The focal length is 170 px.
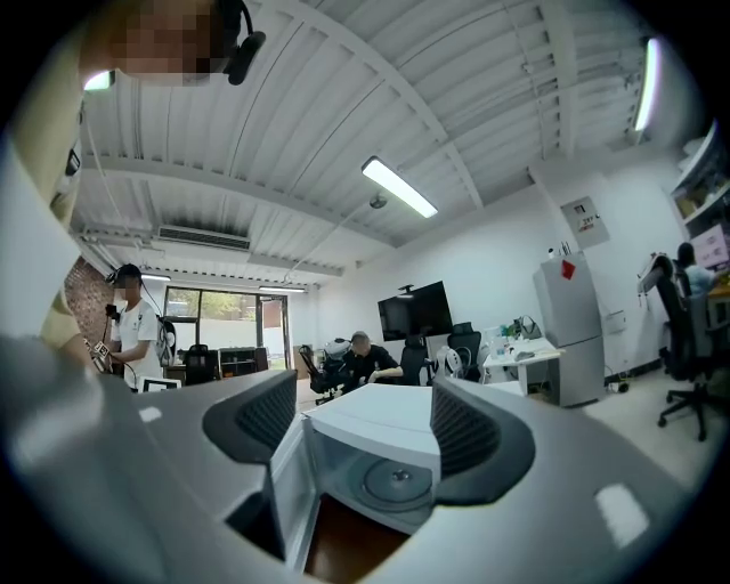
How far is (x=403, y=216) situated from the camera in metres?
2.963

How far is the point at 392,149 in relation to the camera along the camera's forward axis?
180.3 centimetres

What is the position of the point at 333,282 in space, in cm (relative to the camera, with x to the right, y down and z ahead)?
(-89.3, -14.5, 485.5)

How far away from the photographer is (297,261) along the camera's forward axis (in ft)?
13.478

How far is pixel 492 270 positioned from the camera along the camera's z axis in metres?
2.422

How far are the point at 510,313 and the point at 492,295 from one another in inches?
15.31

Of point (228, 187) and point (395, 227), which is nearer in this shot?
point (228, 187)

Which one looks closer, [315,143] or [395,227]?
[315,143]

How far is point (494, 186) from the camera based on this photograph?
7.456ft

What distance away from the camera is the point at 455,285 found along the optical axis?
2.778 meters

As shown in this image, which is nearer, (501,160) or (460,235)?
(501,160)

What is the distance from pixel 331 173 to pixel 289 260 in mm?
2532

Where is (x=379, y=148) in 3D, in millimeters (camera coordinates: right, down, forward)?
(176, -1706, 1783)

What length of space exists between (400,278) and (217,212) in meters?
3.583

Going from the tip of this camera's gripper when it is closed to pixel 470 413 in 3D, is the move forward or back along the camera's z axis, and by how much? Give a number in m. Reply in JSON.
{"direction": "back", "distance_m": 0.052}

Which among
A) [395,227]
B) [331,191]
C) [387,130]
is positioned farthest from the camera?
[395,227]

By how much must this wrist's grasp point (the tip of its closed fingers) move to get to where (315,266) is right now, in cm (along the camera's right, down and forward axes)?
(-127.5, -59.9, 423.5)

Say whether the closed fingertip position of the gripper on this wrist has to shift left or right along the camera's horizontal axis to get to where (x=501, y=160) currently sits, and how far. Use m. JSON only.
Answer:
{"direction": "right", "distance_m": 2.023}

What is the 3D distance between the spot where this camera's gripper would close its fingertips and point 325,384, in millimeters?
2603

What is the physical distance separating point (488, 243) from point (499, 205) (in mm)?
771

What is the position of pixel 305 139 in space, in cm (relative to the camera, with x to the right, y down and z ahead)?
(-68.1, -168.3, 154.9)

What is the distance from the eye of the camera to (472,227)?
107.48 inches

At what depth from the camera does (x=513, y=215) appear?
2268mm

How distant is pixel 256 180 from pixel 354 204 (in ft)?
4.961

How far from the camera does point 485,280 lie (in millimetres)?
2473

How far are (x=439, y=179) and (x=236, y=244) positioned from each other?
3.667 m

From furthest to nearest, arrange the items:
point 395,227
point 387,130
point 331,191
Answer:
1. point 395,227
2. point 331,191
3. point 387,130
